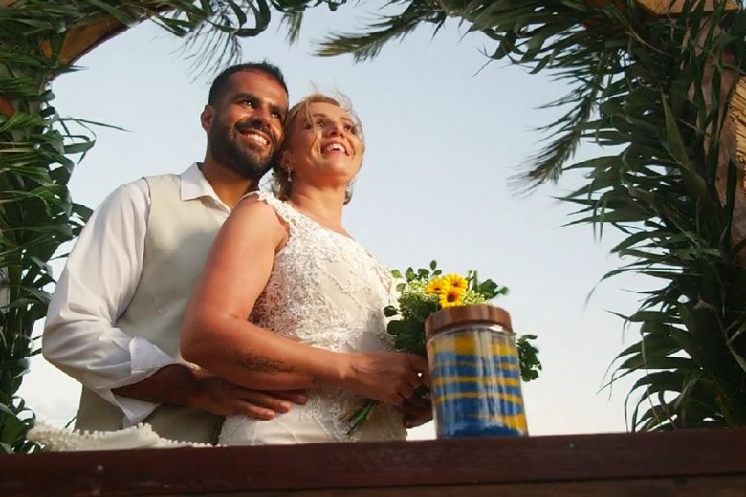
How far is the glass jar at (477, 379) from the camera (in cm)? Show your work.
Endpoints: (477, 304), (477, 436)
Physical span ≈ 20.3 cm
Apparent span = 436 - 304 = 132 px
Focal length ≈ 1070 px
Depth = focal length · physical span / apparent span = 1070 · 20.3 / 132 = 164.6 cm
